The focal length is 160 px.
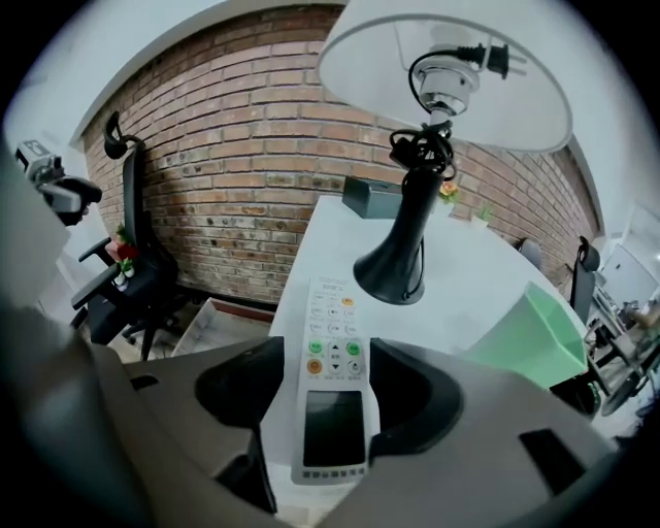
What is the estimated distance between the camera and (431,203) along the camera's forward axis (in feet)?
0.436

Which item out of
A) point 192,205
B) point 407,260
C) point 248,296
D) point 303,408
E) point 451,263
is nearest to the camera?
point 303,408

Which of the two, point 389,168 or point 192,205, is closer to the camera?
point 389,168

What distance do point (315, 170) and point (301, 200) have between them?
120 mm

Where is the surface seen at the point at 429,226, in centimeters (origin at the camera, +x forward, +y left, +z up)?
(39.7, -28.8, 10.6)

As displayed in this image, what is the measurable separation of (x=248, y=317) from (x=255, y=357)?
0.600m

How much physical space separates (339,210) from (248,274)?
649mm

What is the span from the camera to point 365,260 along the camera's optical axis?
0.201 meters

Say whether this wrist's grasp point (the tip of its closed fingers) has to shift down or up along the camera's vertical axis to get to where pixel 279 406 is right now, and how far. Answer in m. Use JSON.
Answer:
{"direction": "down", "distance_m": 0.044}

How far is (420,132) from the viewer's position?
3.89 inches

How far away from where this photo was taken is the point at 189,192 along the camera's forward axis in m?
0.533

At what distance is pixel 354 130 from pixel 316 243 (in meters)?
0.435

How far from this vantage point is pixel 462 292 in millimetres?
188

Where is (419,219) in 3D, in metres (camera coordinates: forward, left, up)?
(0.143, -0.091, 0.045)

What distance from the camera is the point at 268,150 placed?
0.454 meters

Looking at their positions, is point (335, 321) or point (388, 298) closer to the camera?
point (335, 321)

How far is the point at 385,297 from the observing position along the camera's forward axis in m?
0.169

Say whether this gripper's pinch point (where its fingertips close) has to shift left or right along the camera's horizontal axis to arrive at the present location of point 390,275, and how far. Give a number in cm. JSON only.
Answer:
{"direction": "right", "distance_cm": 7.7}

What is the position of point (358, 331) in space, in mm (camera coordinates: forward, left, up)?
(136, -27, -62)

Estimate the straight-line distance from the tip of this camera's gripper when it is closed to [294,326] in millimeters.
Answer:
39

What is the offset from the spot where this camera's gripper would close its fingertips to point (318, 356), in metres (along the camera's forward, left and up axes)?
(0.009, 0.001, -0.021)

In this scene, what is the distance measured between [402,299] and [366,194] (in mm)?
271

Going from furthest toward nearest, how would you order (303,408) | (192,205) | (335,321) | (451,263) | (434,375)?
(192,205)
(451,263)
(335,321)
(303,408)
(434,375)

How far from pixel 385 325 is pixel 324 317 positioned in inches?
2.39

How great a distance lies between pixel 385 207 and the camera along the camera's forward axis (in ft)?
1.212

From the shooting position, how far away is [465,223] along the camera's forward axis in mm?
508

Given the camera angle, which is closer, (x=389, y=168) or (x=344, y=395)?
(x=344, y=395)
